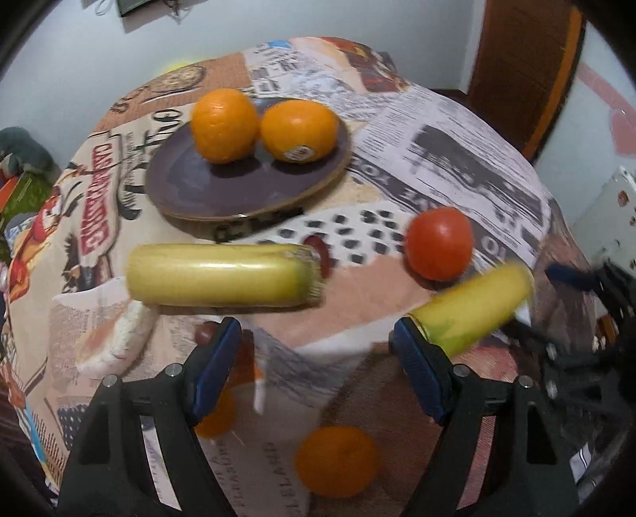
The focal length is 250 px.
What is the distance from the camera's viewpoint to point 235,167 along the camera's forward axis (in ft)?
0.64

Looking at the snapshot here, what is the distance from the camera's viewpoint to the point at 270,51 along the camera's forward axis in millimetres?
380

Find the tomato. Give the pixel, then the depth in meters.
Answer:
(439, 243), 0.126 meters

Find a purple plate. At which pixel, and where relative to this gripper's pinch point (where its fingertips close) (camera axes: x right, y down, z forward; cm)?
(238, 191), offset (-6.2, -8.5, 4.8)

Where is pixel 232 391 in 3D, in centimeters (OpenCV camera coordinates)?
(-4.6, 7.3, 11.1)

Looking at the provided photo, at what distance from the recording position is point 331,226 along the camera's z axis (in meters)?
0.17

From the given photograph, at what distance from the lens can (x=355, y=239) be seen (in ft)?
0.53

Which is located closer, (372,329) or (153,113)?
(372,329)

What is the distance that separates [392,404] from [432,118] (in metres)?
0.30

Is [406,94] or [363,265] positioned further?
[406,94]

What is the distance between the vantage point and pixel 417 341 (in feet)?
0.29

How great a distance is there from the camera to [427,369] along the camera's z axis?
7.4 cm

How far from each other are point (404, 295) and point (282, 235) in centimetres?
8.7

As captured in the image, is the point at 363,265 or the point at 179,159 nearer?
the point at 363,265

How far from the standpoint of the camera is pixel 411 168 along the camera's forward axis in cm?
20.3

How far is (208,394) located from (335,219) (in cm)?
13.4

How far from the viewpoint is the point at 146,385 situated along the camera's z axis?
6.1 centimetres

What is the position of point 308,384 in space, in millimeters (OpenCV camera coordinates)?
(-5, 66, 113)

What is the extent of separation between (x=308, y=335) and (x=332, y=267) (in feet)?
0.15
